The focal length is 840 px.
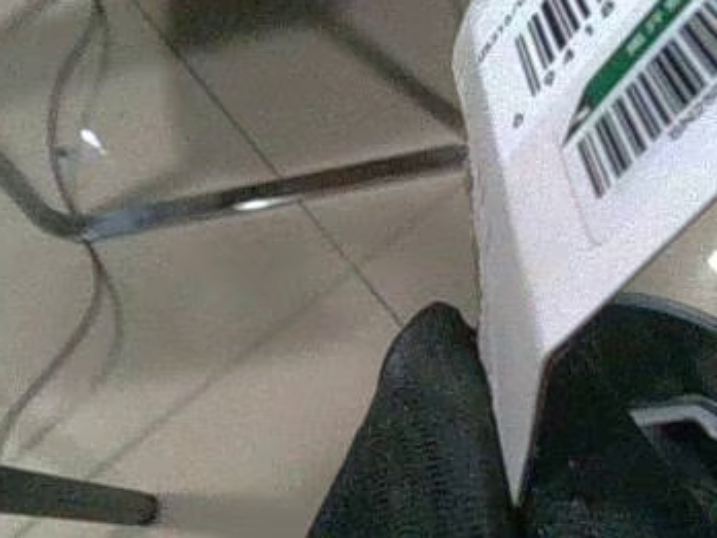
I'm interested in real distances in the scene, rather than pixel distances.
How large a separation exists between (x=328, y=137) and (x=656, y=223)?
2.654 feet

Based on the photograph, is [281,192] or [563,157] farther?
[281,192]

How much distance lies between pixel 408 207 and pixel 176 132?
0.882 feet

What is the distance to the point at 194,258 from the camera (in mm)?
845

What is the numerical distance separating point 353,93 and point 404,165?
0.337 feet

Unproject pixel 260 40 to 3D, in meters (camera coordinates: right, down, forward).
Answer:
(-0.105, -0.245, 0.915)

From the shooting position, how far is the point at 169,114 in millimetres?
911

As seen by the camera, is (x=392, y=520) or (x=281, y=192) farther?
(x=281, y=192)

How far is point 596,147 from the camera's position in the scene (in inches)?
2.78

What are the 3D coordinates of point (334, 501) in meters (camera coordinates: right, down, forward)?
(-0.002, 0.019, 0.067)

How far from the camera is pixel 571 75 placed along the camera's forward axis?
0.259ft

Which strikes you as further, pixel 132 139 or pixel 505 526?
pixel 132 139

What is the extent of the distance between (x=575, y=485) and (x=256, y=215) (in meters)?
0.796

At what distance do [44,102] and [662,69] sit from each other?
97.5 centimetres

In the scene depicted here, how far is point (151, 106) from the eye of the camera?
91.9 cm

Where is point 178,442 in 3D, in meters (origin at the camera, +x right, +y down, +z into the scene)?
(-0.165, 0.160, 0.784)

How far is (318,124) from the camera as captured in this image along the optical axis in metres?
0.866

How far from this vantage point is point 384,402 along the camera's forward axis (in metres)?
0.074

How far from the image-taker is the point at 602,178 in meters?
0.068

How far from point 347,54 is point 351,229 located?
196 millimetres

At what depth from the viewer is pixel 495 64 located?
0.310 feet
